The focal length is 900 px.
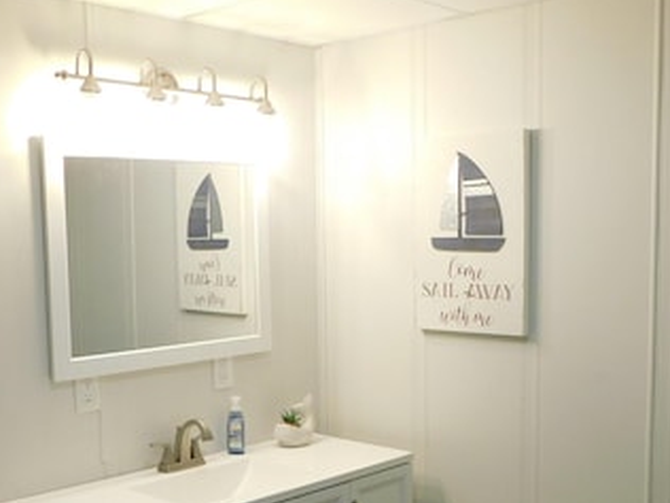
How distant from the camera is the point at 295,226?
3446 mm

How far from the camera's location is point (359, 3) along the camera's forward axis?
288 centimetres

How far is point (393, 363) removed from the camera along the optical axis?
3.30 metres

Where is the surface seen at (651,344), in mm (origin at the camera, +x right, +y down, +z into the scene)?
(926, 276, 2653)

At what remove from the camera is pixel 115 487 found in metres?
2.71

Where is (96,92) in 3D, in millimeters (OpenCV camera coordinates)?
(-693, -458, 2639)

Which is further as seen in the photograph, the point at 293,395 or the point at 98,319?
the point at 293,395

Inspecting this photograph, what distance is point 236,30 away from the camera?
10.5ft

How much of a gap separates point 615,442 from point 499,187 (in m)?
0.88

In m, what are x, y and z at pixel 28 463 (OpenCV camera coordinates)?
(-0.91, 0.63, 2.60)

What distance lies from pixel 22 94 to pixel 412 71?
1332mm

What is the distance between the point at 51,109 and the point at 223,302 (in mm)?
890

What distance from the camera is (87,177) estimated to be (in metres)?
2.76

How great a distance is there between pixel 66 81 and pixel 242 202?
0.77 metres

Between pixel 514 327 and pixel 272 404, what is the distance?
98 centimetres

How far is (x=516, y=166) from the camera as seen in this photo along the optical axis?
2.91 meters

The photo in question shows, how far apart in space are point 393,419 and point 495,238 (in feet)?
2.64

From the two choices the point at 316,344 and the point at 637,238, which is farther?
the point at 316,344

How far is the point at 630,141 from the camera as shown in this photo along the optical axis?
8.89 ft

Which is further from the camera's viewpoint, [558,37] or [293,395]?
[293,395]

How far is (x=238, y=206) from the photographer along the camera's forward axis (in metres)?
3.22
